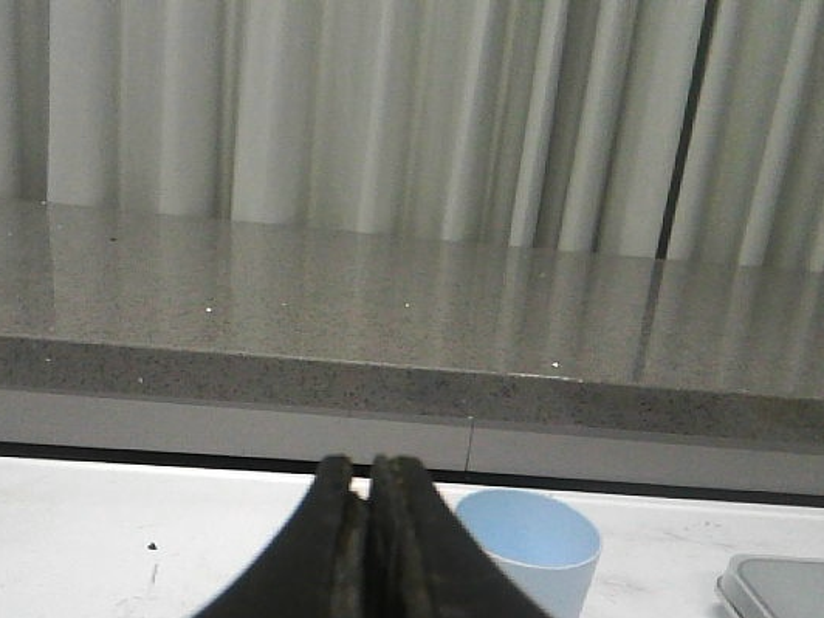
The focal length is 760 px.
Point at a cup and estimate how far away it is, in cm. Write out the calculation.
Pixel: (544, 545)
Endpoints: (489, 489), (588, 588)
Size in pixels = sqrt((588 - 489)**2 + (588 - 489)**2) = 140 px
Real size ~ 7.8 cm
Depth = focal length * real size / size in pixels = 760 * 7.8 / 140 = 42.3 cm
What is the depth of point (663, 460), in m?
0.62
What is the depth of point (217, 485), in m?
0.57
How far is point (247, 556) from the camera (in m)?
0.48
